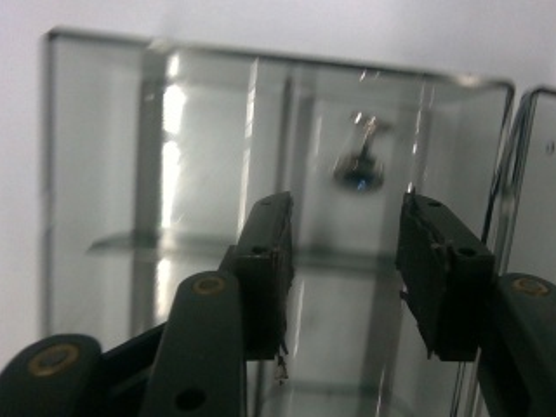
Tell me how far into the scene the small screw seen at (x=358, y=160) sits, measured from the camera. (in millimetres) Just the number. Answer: 145
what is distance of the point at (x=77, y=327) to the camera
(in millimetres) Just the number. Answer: 163
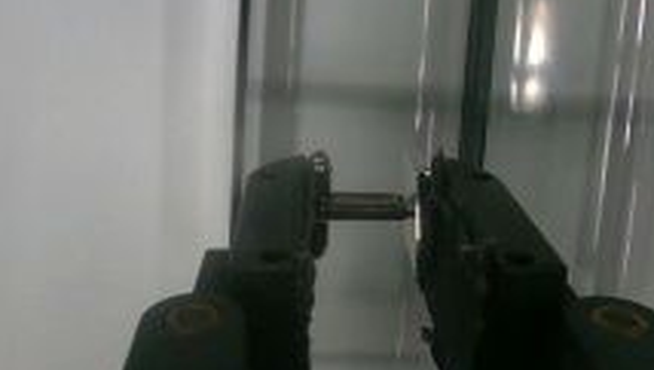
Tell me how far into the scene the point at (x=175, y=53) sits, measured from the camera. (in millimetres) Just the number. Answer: 183
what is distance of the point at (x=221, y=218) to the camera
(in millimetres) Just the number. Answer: 191
